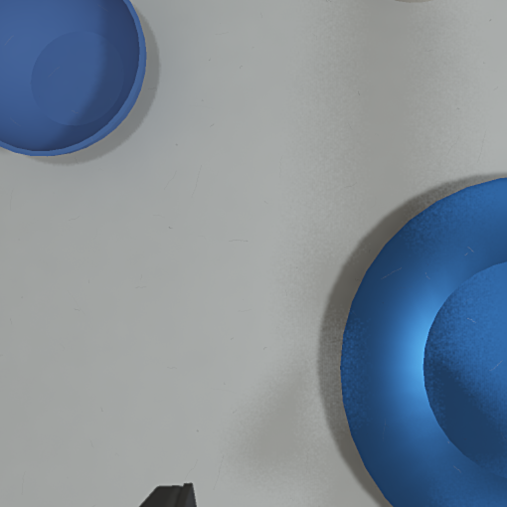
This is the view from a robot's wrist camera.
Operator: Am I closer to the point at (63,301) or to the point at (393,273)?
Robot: point at (393,273)
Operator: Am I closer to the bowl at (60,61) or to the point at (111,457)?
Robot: point at (111,457)
